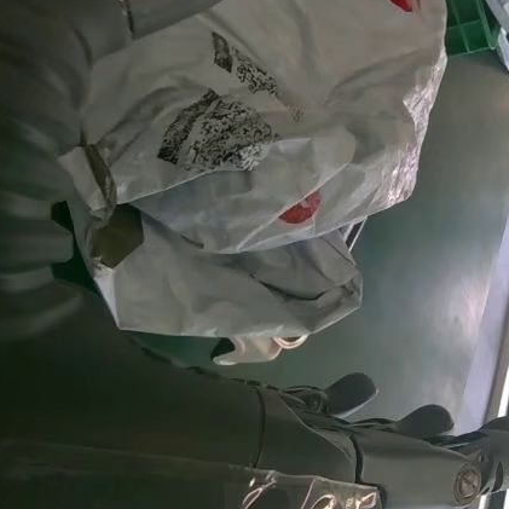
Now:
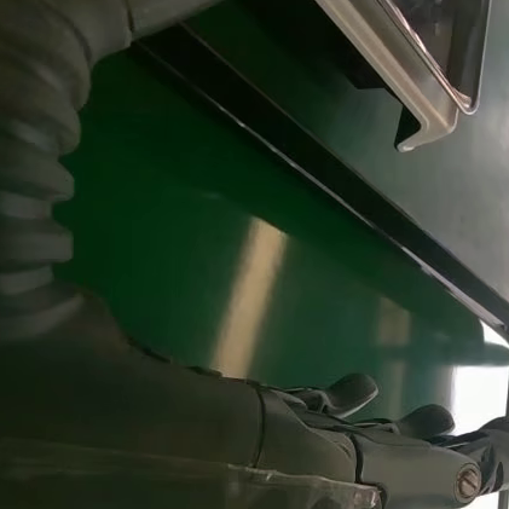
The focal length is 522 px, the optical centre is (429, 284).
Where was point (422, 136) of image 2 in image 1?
[244, 355]
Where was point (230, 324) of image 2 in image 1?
out of view
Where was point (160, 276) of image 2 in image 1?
out of view
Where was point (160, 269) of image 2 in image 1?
out of view
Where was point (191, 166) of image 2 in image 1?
out of view
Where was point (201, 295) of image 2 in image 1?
out of view
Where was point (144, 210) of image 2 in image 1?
out of view
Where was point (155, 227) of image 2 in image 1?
out of view
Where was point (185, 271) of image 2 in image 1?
out of view
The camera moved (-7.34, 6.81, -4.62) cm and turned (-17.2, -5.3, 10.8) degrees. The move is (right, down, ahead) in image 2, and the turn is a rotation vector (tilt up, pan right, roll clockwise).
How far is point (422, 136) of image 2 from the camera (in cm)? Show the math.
In image 1: (244, 355)
Lens distortion: small
Corrected for the turn = (244, 355) rotated by (17.2, 5.3, -10.8) degrees = (299, 226)
Disparity in x = 299 - 422 = -123 px
Pixels from centre = 299 - 429 = -130 px
Depth = (focal length * move right - pixels from centre * move ahead) / disparity = (522 * (-7.34) - (-130) * (-4.62)) / (-123) = (-3831.48 - 600.6) / (-123) = -4432.08 / (-123) = 36.0 cm
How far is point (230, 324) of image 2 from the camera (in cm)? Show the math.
In image 1: out of view, so can't triangulate
Depth ≈ 34.8 cm
